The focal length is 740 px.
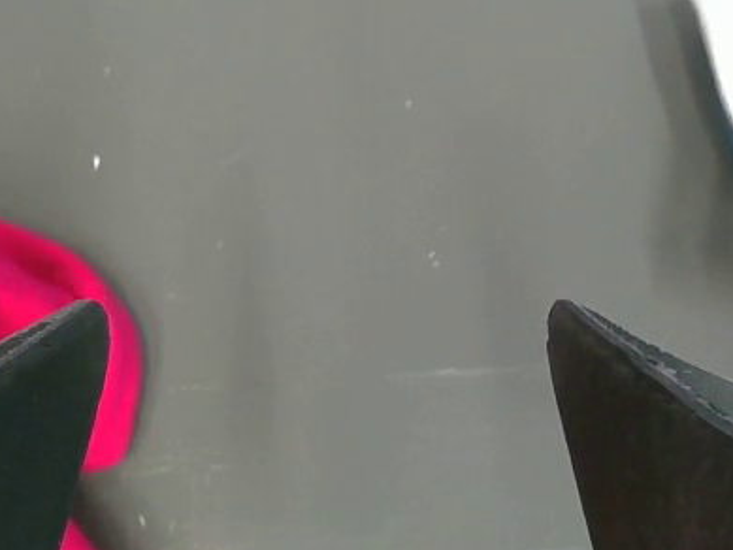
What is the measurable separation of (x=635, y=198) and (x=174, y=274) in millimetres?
250

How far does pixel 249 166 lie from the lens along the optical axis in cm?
38.5

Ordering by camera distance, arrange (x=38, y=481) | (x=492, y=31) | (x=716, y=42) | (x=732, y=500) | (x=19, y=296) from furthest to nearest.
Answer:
(x=492, y=31) > (x=716, y=42) > (x=19, y=296) > (x=38, y=481) > (x=732, y=500)

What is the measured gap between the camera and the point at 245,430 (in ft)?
1.198

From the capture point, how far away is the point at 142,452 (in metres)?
0.359

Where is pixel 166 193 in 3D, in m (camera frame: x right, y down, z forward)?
(-0.104, -0.043, 0.379)

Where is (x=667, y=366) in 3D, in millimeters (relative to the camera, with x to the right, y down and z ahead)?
(44, 13, 110)

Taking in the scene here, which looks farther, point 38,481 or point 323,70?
point 323,70

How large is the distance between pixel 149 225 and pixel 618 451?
30.4 centimetres

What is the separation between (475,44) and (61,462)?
0.346 m

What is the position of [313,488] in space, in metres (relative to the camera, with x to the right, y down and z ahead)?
(-0.026, 0.102, 0.364)

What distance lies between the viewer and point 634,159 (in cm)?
40.7

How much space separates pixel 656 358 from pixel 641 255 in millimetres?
305

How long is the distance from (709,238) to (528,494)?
0.169 meters

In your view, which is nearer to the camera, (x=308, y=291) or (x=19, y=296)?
(x=19, y=296)

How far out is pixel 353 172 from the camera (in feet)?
1.281

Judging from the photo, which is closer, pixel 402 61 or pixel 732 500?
pixel 732 500

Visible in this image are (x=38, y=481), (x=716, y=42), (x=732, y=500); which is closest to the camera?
(x=732, y=500)

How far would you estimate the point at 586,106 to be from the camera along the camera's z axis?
1.344 ft

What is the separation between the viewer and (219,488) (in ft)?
1.180

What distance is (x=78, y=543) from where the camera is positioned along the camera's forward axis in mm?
321

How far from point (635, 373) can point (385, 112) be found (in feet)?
1.008

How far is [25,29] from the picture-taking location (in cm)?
38.5
